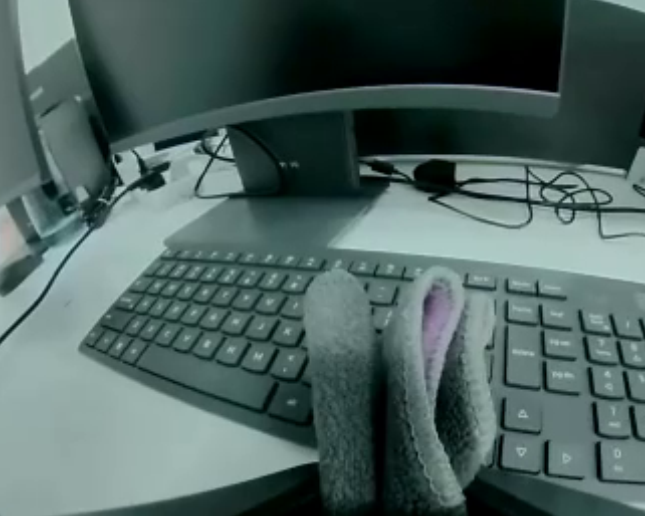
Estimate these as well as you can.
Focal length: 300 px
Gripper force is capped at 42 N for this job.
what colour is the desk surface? white or very pale
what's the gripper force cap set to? 42 N
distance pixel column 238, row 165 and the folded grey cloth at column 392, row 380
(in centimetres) Approximately 38.6 centimetres.
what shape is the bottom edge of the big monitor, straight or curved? The bottom edge of the monitor is curved.
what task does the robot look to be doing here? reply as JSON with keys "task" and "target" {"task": "probably wiping or dusting", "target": "keyboard"}
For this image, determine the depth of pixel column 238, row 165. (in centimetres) Roughly 40.6 centimetres from the viewpoint.
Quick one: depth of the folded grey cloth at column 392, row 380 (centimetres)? 7.6 centimetres from the camera.
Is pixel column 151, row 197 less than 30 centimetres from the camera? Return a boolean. False
